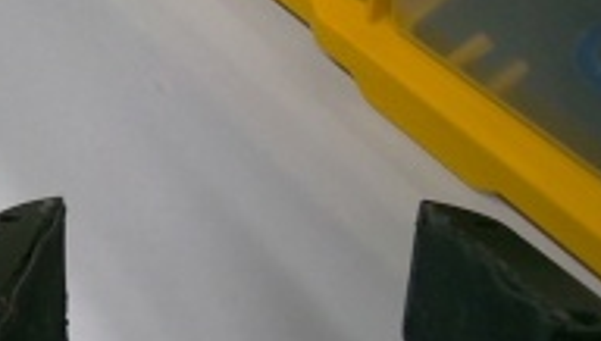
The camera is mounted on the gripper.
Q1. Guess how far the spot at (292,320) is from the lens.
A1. Roughly 0.207 m

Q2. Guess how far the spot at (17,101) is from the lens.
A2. Roughly 0.253 m

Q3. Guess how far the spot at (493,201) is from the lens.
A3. Roughly 0.227 m

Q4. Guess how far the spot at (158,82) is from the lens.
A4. Roughly 0.255 m

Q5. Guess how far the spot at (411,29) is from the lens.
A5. Roughly 0.226 m

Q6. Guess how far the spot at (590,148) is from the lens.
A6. Roughly 0.200 m

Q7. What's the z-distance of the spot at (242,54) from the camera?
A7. Roughly 0.261 m

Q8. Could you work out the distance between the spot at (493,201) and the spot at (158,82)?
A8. Roughly 0.124 m

